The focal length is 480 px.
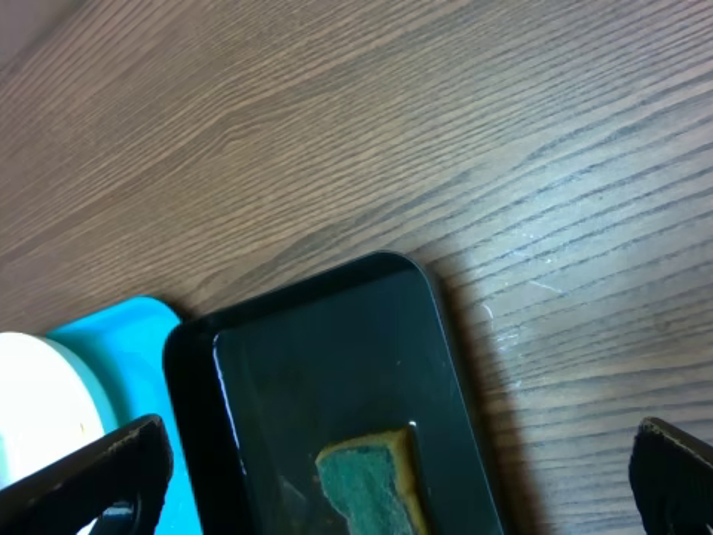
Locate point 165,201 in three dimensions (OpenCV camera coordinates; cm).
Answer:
(-14.1, -4.9, 37.2)

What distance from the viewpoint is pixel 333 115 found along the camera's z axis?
0.303 metres

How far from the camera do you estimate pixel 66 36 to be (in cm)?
42.7

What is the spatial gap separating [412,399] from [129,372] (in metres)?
0.233

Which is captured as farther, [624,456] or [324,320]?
[324,320]

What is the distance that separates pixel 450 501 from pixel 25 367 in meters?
0.363

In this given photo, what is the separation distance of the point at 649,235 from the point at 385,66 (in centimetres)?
17.5

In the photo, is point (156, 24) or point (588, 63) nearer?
point (588, 63)

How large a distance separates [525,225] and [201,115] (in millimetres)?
243

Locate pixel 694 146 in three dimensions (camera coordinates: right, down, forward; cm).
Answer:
(15.8, -5.7, 21.1)

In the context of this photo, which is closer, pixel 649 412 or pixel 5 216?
pixel 649 412

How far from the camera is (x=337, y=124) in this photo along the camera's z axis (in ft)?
0.990

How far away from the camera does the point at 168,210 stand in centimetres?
37.0

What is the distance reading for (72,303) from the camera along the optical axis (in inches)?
16.68

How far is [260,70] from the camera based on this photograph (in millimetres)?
330

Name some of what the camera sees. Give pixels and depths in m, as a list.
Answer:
- sponge [370, 483]: 0.256 m

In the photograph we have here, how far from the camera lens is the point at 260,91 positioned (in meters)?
0.330

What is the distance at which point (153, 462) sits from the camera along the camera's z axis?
3.68 inches
